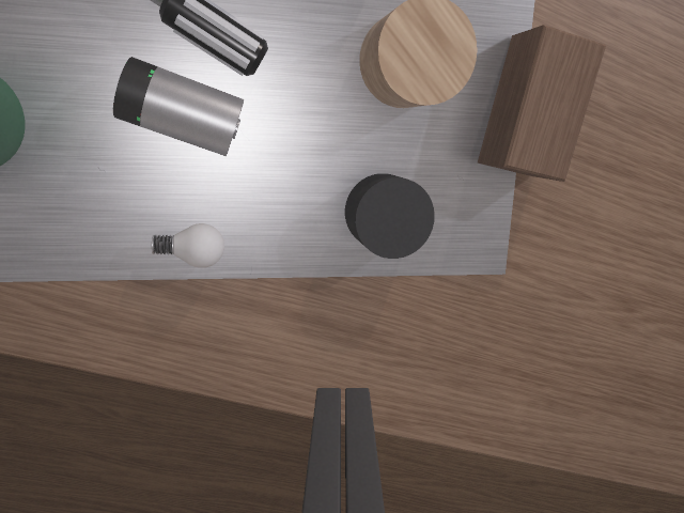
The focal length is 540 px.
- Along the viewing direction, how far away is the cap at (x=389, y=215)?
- Looks like 0.312 metres.
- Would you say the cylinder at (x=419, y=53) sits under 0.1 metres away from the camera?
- no
